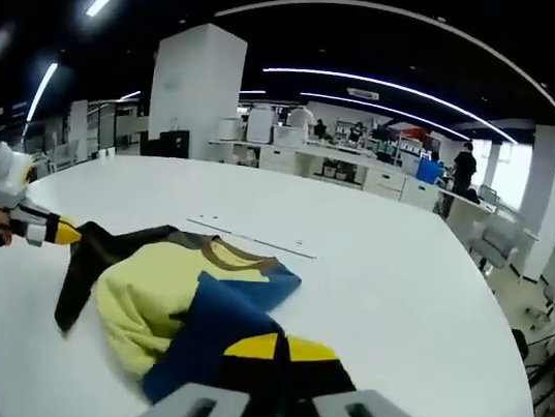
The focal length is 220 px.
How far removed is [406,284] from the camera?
32.3 cm

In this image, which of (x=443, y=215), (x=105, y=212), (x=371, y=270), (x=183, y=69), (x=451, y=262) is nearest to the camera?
(x=371, y=270)

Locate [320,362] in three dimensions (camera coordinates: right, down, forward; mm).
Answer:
(19, 66, 75)

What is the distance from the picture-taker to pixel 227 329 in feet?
0.41

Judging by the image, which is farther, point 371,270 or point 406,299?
point 371,270

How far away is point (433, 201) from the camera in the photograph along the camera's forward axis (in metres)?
1.81

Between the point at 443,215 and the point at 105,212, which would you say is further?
the point at 443,215

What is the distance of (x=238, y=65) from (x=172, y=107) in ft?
3.84

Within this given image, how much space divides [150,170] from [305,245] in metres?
0.86

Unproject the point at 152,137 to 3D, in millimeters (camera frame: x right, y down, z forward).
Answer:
(-1733, -1049, 2578)

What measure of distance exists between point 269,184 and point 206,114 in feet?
7.35

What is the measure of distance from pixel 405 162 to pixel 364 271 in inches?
101.81

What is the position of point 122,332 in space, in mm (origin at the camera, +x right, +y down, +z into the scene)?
(-142, 107, 135)

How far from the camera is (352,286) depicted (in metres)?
0.31

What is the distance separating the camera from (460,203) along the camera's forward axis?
7.497 feet

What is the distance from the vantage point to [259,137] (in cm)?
232.0

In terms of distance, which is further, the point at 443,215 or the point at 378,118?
the point at 378,118

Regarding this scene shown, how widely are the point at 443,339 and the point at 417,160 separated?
2.50 metres

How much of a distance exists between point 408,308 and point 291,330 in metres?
0.19

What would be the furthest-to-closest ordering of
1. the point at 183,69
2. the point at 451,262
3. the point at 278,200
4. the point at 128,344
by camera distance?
1. the point at 183,69
2. the point at 278,200
3. the point at 451,262
4. the point at 128,344

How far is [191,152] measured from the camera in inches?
98.49

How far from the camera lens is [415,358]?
0.18m

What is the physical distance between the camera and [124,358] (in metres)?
0.12
